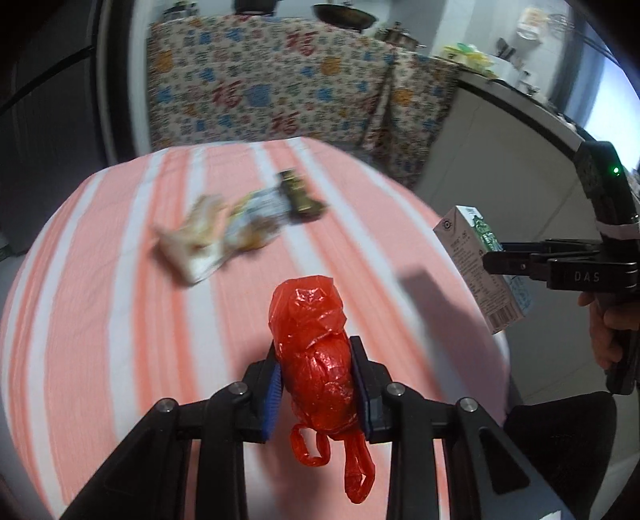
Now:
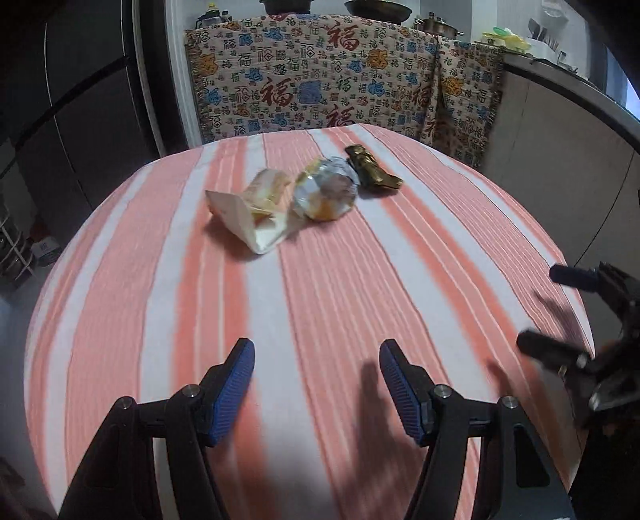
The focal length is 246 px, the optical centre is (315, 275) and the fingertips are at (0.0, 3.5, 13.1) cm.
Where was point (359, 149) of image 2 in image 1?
[290, 175]
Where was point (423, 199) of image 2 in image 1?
[346, 223]
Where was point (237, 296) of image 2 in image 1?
[180, 322]
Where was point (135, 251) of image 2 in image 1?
[91, 272]
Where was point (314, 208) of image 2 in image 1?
[244, 240]
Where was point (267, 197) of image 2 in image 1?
[204, 229]
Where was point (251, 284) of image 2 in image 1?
[190, 310]
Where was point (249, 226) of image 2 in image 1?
[188, 257]
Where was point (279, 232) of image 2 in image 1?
[214, 261]
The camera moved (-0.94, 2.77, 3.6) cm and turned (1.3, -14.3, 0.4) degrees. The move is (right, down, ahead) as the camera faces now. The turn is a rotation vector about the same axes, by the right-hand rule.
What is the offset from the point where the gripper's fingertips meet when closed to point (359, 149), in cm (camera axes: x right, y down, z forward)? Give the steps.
Match in image 1: (290, 175)
Lens distortion: too large to triangulate
Estimated depth ≈ 25.2 cm
Right of the camera ≈ 5.0 cm
Down from the camera ≈ -14.4 cm
Offset = (right, down, depth) - fingertips = (5.0, -14.4, 25.2) - (0.0, 3.5, 13.1) = (5.0, -17.9, 12.1) cm
Between the fingers? no
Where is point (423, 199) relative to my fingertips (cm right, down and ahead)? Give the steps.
Match in image 1: (346, 223)
Lens distortion: too large to triangulate
Estimated depth ≈ 24.8 cm
Right of the camera ≈ 12.0 cm
Down from the camera ≈ -8.6 cm
Offset = (right, down, depth) - fingertips = (12.0, -8.6, 24.8) - (0.0, 3.5, 13.1) = (12.0, -12.1, 11.7) cm
Between the fingers? no
